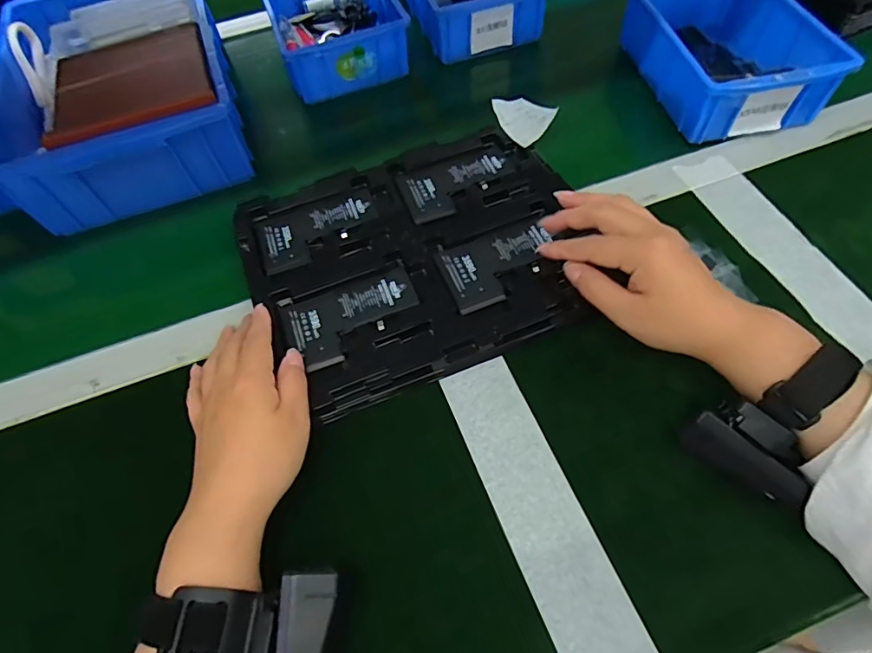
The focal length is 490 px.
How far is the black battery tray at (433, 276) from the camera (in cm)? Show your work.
Edge pixels: (249, 285), (567, 186)
Real span ≈ 26.9 cm
Span in the image = sqrt((567 - 249)^2 + (285 - 186)^2) = 333 px
Distance from the camera = focal length * real span / span in the image = 490 * 26.9 / 333 = 39.6 cm
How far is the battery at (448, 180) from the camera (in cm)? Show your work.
Edge pixels: (404, 200), (515, 165)
Real span ≈ 10.2 cm
Span in the image = sqrt((515 - 404)^2 + (200 - 165)^2) = 116 px
Distance from the camera = focal length * real span / span in the image = 490 * 10.2 / 116 = 43.1 cm
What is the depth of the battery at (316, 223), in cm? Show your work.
Edge pixels: (261, 251), (376, 208)
Real span ≈ 10.4 cm
Span in the image = sqrt((376 - 261)^2 + (251 - 208)^2) = 123 px
Distance from the camera = focal length * real span / span in the image = 490 * 10.4 / 123 = 41.4 cm
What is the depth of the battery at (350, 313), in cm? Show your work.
Edge pixels: (287, 343), (417, 296)
Real span ≈ 10.4 cm
Span in the image = sqrt((417 - 287)^2 + (343 - 296)^2) = 138 px
Distance from the camera = focal length * real span / span in the image = 490 * 10.4 / 138 = 36.9 cm
